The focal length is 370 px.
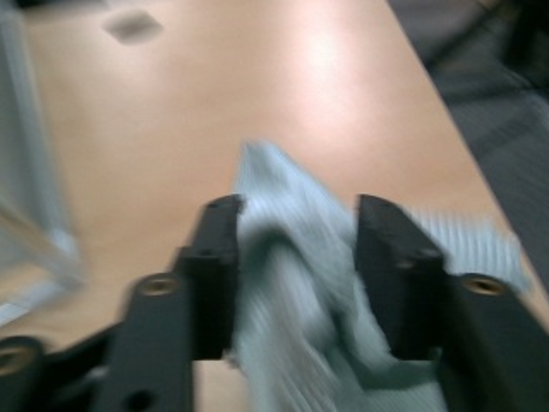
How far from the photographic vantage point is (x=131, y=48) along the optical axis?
0.350m

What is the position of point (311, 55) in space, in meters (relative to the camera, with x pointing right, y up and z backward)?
(0.029, 0.118, -0.293)

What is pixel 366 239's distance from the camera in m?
0.091

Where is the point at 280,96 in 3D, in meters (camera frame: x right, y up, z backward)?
(0.004, 0.077, -0.264)

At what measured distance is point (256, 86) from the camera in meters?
0.277

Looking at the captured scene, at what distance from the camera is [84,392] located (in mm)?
59

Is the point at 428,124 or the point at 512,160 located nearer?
the point at 428,124

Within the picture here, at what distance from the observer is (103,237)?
203 millimetres

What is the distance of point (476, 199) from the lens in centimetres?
18.6

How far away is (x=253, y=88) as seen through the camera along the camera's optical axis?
275 millimetres

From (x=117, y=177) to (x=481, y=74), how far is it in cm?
148.8

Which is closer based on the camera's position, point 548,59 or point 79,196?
point 79,196

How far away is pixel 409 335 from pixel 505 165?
47.87 inches

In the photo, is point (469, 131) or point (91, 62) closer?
point (91, 62)

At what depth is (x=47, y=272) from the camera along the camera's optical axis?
0.193 meters

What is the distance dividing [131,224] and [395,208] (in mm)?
157

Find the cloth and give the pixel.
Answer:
(292, 265)

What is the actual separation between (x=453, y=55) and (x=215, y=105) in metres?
1.490
